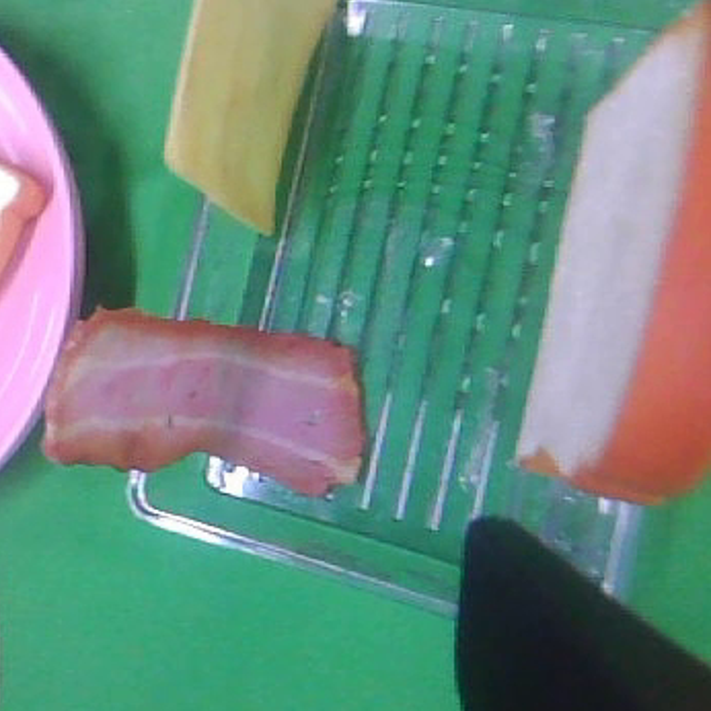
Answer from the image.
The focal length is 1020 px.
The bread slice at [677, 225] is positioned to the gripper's right.
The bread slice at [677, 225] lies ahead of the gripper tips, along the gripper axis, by 75mm.
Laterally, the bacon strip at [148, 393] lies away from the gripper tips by 14mm to the left.
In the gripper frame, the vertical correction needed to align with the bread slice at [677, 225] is 25mm up.
